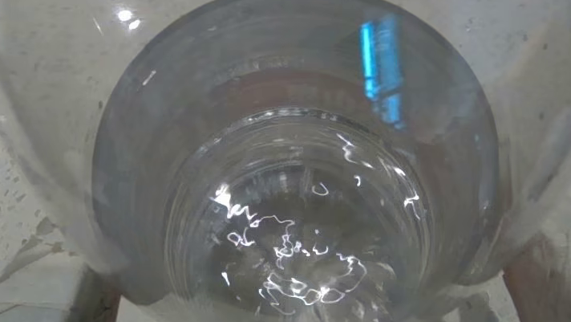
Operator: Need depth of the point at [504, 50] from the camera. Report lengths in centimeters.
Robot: 20.4 centimeters
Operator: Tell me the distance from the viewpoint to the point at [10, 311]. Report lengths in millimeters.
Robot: 74 millimeters
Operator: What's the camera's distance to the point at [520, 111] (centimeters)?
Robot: 19.5 centimeters
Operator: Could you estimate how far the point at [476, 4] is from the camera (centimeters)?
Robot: 21.0 centimeters
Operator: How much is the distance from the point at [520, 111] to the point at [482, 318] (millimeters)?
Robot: 77 millimeters
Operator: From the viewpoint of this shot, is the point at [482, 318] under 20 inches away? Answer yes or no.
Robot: Yes
